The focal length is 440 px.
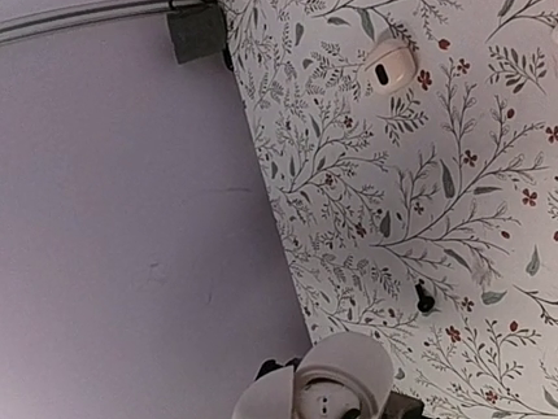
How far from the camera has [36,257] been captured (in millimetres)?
631

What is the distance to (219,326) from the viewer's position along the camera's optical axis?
750 millimetres

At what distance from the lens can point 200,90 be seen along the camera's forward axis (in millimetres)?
764

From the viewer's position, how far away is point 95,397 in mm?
649

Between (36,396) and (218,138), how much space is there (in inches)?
21.34

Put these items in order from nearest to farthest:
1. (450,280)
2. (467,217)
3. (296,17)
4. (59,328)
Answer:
(467,217) < (450,280) < (296,17) < (59,328)

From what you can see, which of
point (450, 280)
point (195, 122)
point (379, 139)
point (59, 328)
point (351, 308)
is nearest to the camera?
point (450, 280)

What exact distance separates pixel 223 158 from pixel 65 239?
1.000 feet

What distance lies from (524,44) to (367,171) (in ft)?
0.765

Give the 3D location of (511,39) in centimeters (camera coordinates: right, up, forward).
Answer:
(16.3, 12.2, 26.8)

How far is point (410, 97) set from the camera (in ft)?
1.240

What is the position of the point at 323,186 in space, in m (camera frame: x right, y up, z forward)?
(0.056, 0.029, 0.556)

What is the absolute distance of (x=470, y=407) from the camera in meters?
0.410

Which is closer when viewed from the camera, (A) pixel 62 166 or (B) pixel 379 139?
(B) pixel 379 139

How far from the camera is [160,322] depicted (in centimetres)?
70.8

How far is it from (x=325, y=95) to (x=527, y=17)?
275mm

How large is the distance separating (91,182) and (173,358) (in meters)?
0.321

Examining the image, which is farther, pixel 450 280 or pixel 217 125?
pixel 217 125

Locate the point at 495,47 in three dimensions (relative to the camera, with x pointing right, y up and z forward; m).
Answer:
(0.156, 0.120, 0.283)

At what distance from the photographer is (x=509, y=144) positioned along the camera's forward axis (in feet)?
0.978

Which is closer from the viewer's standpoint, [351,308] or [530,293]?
[530,293]

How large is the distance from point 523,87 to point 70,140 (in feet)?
2.119

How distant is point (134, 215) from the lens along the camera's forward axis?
0.704 meters
